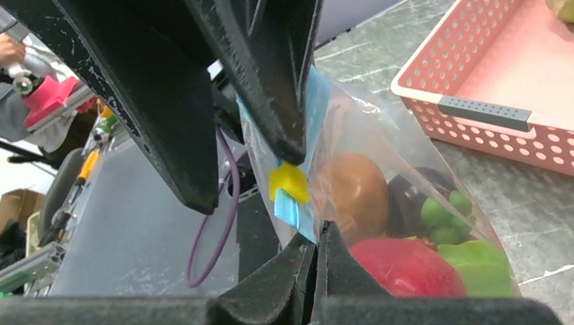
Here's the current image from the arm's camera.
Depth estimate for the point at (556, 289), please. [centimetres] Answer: 27.4 cm
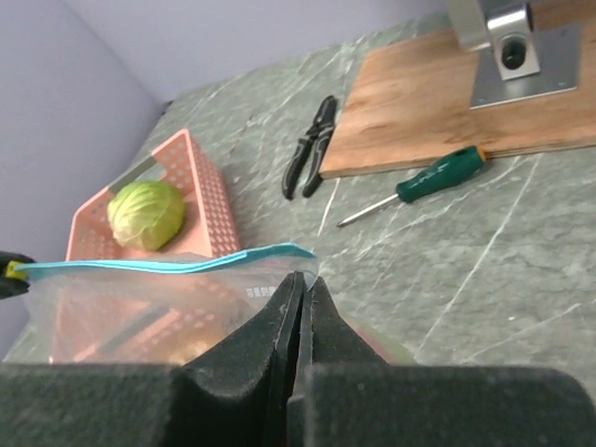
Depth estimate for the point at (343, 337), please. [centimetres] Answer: 9.2 cm
